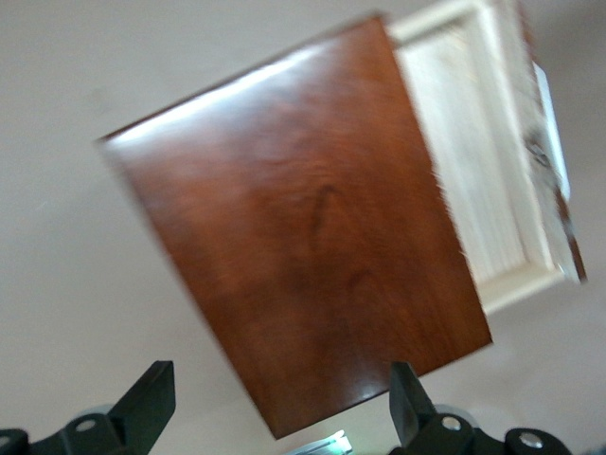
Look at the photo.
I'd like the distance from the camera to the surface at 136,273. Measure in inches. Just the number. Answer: 21.3
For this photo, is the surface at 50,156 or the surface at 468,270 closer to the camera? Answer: surface at 468,270
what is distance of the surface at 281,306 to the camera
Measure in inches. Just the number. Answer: 13.8
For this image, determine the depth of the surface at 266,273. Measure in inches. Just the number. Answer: 13.4
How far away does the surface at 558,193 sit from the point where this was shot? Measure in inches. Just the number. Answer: 14.4
